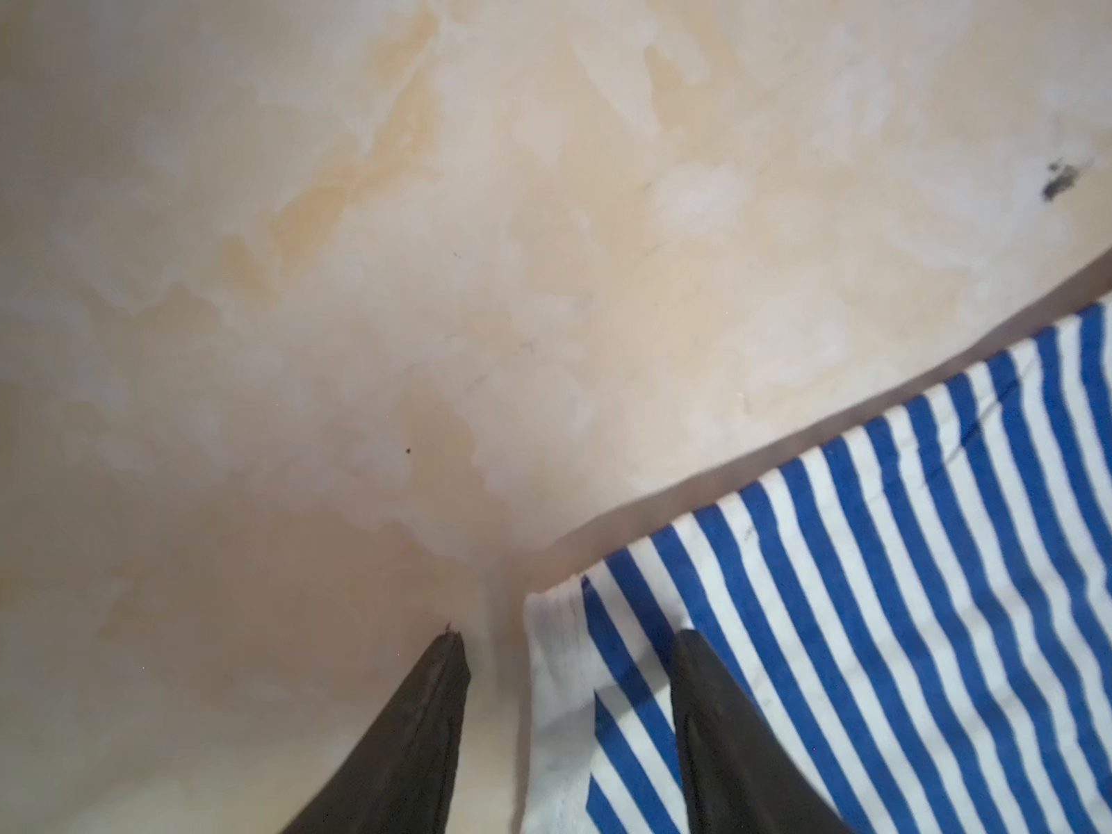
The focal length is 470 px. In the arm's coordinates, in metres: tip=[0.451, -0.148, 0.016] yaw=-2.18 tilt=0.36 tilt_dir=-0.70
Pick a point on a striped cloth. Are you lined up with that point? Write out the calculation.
Striped cloth: pixel (952, 595)
Going straight down, the gripper lands at: (554, 665)
Gap right in the picture ≈ 0.091 m
Gap up in the picture ≈ 0.010 m
Picture right, in the arm's axes = (cos(yaw), sin(yaw)) = (cos(-2.18), sin(-2.18)) = (-0.572, -0.820)
Picture up, in the arm's axes = (-sin(yaw), cos(yaw)) = (0.820, -0.572)
Move = gap right · picture right + gap up · picture up = 0.091 · (-0.572, -0.820) + 0.010 · (0.820, -0.572) = (-0.044, -0.080) m
New position = tip + move = (0.451, -0.148) + (-0.044, -0.080) = (0.407, -0.228) m
Length of the move = √((-0.044)² + (-0.080)²) = 0.091 m
Lined up (within 0.02 m)? 0.091 ≥ 0.02, so no
